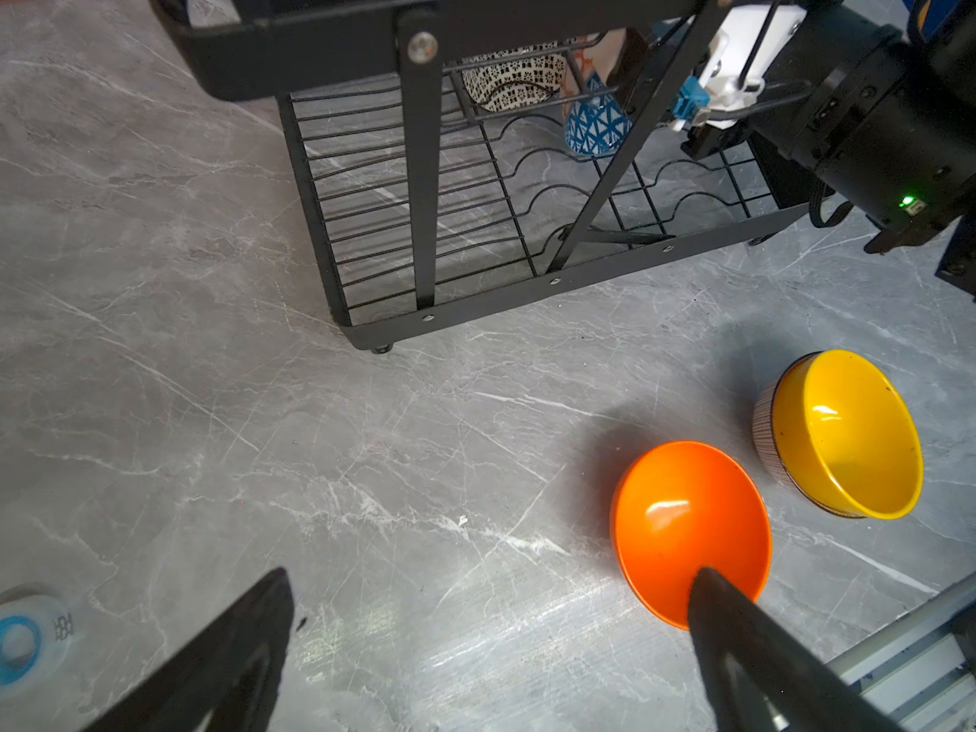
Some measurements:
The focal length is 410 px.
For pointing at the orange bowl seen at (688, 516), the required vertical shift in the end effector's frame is down.
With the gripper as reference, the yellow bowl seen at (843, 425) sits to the right.
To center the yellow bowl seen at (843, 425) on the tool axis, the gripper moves 11.0 inches right and 4.1 inches down.
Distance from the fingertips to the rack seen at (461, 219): 12.3 inches.
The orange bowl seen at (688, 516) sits 10.5 inches from the gripper's fingertips.
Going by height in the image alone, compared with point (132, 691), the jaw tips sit higher.
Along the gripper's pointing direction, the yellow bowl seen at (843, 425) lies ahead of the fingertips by 8.1 inches.
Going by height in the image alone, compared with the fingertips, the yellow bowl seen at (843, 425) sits higher.
